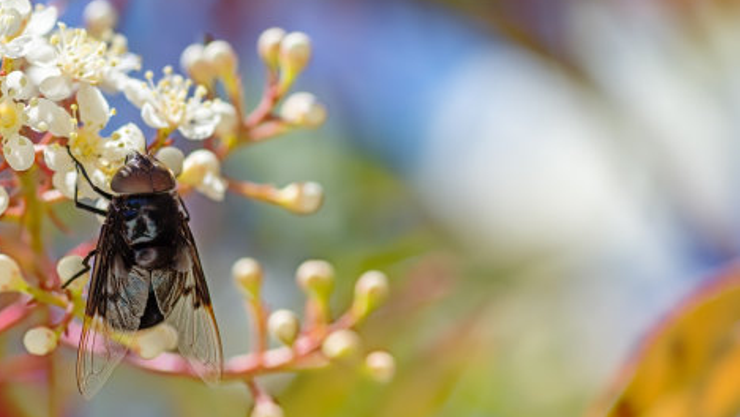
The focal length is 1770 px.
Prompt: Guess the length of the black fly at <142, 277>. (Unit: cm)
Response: 1.8 centimetres

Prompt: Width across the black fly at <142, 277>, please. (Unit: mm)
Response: 11 millimetres

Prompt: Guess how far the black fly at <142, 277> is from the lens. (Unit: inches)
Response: 5.5 inches

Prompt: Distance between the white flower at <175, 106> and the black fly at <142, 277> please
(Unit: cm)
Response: 1.4 centimetres

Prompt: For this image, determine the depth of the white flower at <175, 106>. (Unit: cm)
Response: 14.0 centimetres

